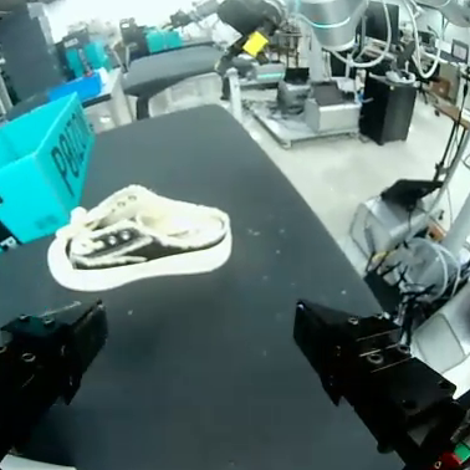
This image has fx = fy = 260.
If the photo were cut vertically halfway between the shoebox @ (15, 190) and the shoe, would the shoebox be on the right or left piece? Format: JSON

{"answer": "left"}

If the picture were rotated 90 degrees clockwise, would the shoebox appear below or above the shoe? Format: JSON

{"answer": "above"}

